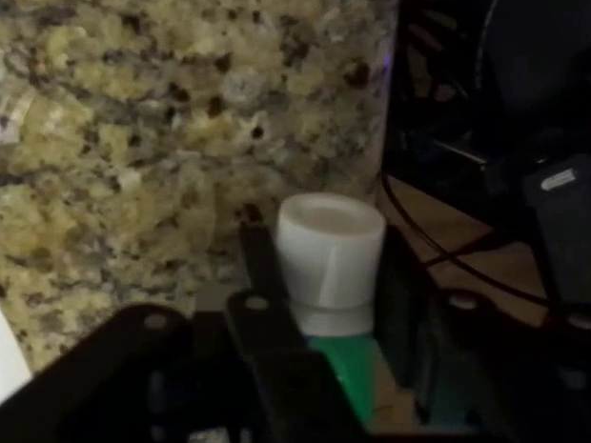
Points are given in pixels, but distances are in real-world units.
The Euclidean distance from point x=250, y=131 to point x=379, y=88 measures 1.5 in.
Point x=173, y=243 appears at a camera distance of 7.7 in.
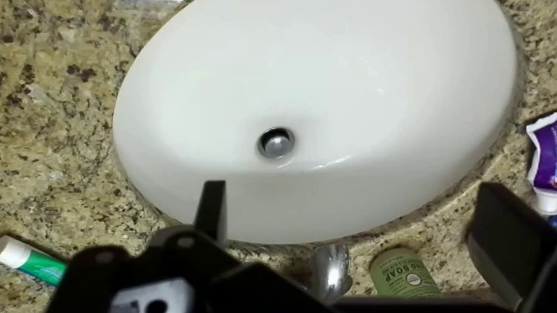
The Euclidean distance from point x=75, y=201 to point x=126, y=180 measures 2.0 in.
Point x=76, y=231 appears at a camera distance of 17.5 in.
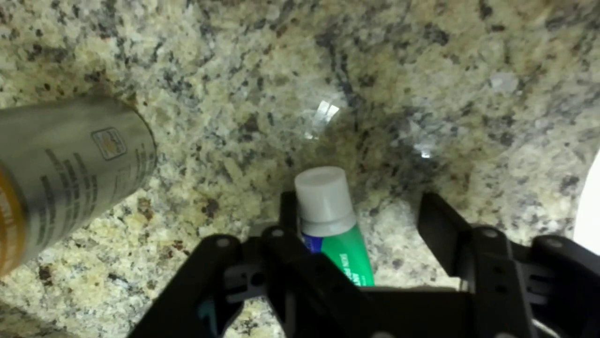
The Euclidean distance from point x=336, y=171 to point x=421, y=241 measures 2.2 in.
Point x=271, y=130 appears at a camera distance of 6.1 in.
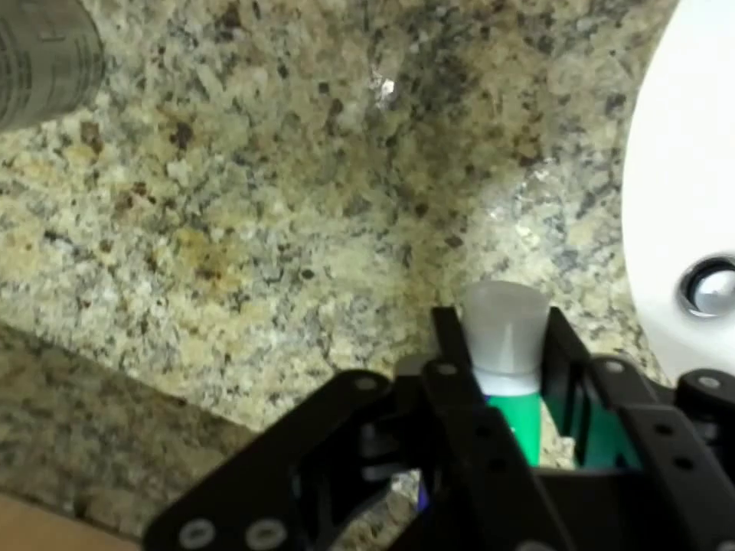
The Euclidean distance from point x=611, y=282 to point x=357, y=319 measures 4.3 in.
Point x=357, y=319 appears at a camera distance of 9.6 in.
